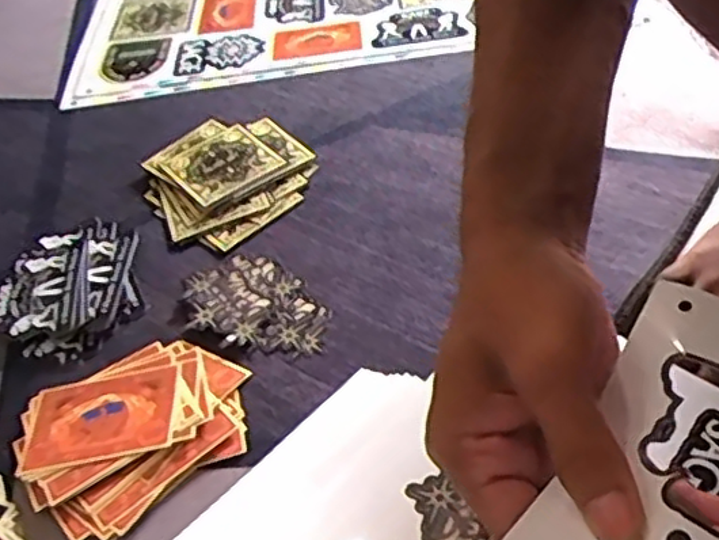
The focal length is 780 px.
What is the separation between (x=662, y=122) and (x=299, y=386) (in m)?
0.315

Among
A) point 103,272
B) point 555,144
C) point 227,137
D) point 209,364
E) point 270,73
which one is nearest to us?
point 555,144

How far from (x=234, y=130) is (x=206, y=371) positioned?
0.691ft

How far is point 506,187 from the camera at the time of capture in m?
0.302

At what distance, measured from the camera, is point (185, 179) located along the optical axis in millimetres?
552

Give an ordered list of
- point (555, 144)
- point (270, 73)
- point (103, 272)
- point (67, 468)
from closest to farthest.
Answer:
point (555, 144) → point (67, 468) → point (103, 272) → point (270, 73)

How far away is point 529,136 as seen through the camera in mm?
310

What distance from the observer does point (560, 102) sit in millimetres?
317

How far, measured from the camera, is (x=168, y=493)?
0.400 m

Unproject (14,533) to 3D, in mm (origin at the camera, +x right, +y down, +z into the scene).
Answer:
(-165, 127, 396)

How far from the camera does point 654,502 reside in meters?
0.246

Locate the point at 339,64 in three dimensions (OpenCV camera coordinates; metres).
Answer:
(-0.015, -0.169, 0.642)

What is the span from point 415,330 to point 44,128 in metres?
0.375

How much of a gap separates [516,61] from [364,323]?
185 millimetres

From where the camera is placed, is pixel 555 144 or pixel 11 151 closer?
pixel 555 144

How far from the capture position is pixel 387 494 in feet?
1.156

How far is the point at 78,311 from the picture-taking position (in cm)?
48.2

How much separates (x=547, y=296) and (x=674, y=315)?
6.1cm

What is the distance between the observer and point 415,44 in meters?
0.646

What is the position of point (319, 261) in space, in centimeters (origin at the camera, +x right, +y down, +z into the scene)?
(-2.4, -0.6, 48.8)

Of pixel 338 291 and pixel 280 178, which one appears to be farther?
pixel 280 178

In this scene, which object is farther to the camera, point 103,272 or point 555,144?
point 103,272

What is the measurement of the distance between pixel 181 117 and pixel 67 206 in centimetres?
12.1
